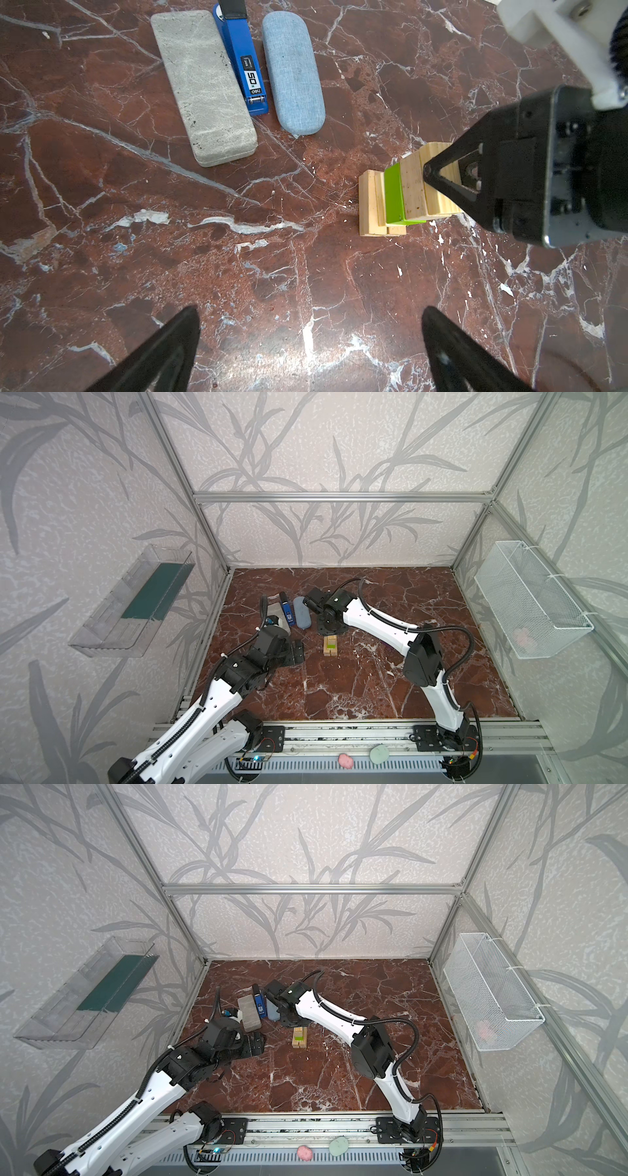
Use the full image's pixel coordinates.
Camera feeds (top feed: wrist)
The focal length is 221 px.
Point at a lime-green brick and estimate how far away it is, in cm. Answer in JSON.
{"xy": [394, 195], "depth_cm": 24.0}
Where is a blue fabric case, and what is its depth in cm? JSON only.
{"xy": [293, 71], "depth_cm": 26.6}
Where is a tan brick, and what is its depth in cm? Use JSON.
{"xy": [413, 186], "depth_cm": 21.4}
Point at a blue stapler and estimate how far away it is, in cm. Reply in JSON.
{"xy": [242, 64], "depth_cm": 24.6}
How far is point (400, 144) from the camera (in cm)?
33.7
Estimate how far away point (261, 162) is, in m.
0.27
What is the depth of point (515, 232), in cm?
10.7
